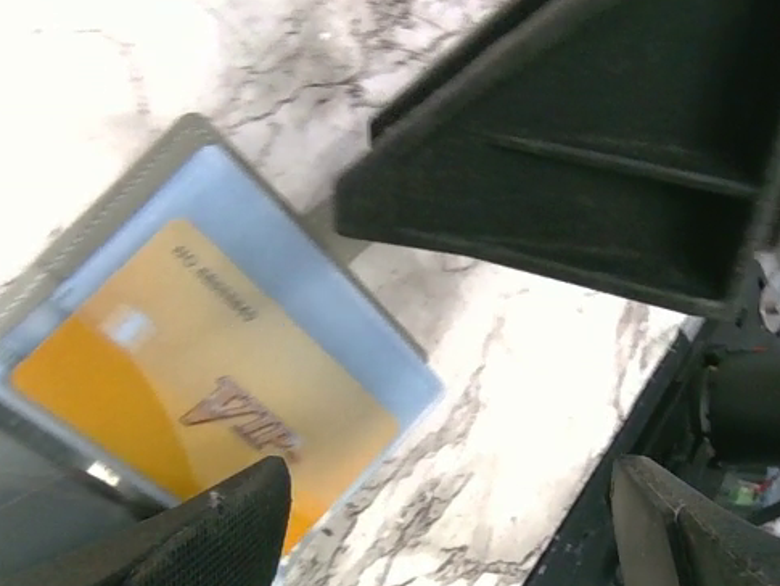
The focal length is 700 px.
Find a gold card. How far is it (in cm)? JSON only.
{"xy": [180, 371], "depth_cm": 17.3}
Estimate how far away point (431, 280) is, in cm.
25.1
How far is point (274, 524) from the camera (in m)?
0.136
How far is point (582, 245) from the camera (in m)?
0.139
